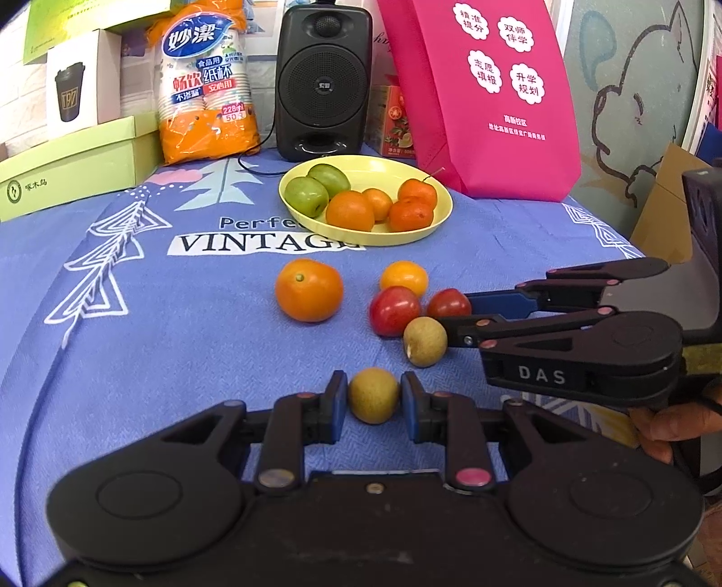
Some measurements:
Measure the black speaker at column 323, row 81 to the surface at column 534, row 160, straight line. Report lengths in inches. Digits only. Answer: 12.6
Measure the tan round fruit at column 373, row 395 to the pink bag at column 488, row 90, straight line. Report lengths in inches. Digits only. Answer: 17.3
Measure the surface at column 367, row 67 to the surface at column 567, row 160, straight line. Report lengths in inches. Digits only. Answer: 13.7
Measure the surface at column 417, row 330 to the surface at column 478, row 94, straight line. Report lengths in inches. Digits only. Answer: 14.4
